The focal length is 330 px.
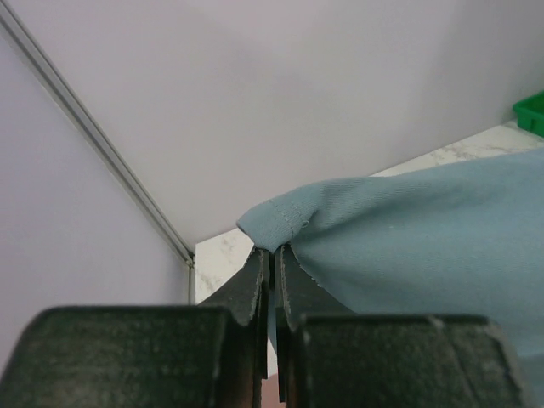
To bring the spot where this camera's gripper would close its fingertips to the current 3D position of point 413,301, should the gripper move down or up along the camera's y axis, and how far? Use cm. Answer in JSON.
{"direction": "down", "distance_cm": 3.0}

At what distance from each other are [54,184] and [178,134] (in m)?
0.278

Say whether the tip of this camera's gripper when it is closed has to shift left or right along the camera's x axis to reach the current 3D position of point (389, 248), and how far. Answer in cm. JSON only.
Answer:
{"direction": "right", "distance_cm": 5.5}

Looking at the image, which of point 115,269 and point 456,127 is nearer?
point 115,269

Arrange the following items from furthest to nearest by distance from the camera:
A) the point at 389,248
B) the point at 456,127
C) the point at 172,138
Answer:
the point at 456,127 → the point at 172,138 → the point at 389,248

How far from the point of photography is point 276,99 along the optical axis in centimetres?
73.8

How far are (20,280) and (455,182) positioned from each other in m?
0.493

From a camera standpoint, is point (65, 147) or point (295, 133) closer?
point (65, 147)

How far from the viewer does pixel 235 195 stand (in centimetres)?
87.2

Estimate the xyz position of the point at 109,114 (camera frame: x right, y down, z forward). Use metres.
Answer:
(-0.349, -0.190, 0.688)

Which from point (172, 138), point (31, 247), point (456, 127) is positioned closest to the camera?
point (31, 247)

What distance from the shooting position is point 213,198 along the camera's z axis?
86.3cm

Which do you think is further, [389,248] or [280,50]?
[280,50]

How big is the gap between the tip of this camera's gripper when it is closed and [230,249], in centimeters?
74.3

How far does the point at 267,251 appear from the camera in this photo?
127 millimetres

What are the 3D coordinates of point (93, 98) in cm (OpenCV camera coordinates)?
(-37.0, -21.6, 66.5)

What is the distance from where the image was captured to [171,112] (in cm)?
71.2

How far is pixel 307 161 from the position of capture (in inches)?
33.43

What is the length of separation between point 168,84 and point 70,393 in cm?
72.9

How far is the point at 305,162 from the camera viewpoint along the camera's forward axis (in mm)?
851

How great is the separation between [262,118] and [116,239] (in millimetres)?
402

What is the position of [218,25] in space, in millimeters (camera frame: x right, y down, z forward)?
(-111, -344, 631)

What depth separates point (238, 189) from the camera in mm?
862

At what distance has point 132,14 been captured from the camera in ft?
1.953

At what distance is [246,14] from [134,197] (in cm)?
46.9

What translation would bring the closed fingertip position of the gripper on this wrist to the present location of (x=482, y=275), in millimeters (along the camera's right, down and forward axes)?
(104, 16, 15)

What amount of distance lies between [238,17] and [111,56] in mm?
252
